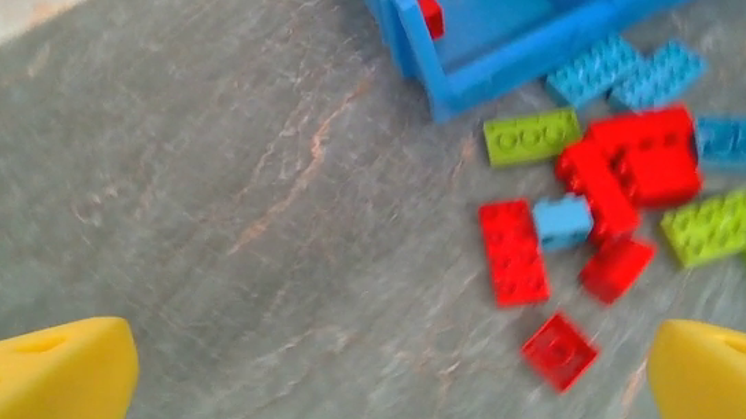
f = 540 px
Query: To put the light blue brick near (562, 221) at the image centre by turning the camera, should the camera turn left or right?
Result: right
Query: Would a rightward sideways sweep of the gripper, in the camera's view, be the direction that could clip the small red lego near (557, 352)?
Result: yes
